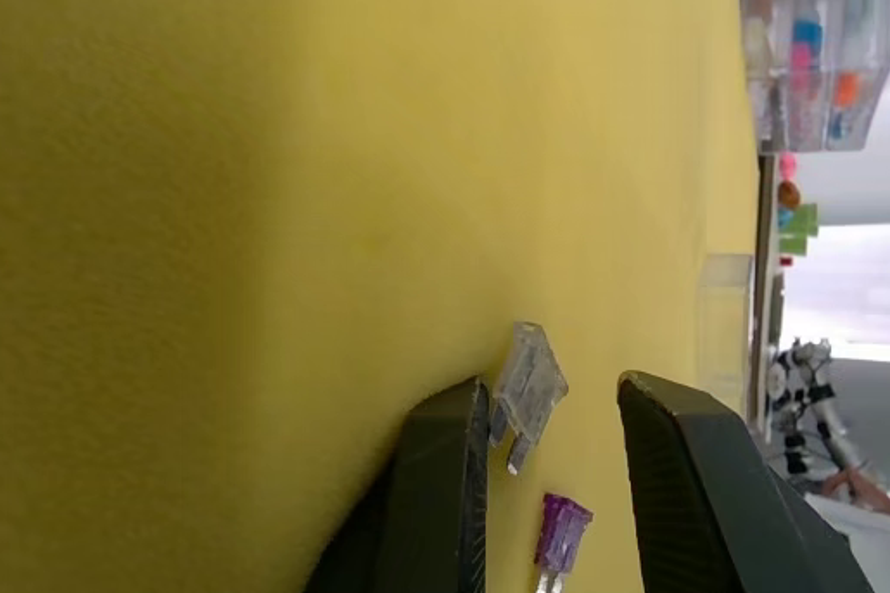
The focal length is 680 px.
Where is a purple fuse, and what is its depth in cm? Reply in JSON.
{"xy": [560, 535], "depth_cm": 12.4}
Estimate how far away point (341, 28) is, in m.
0.067
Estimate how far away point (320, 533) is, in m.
0.069
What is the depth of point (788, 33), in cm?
54.7
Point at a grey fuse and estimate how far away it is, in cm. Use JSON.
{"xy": [531, 393], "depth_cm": 10.1}
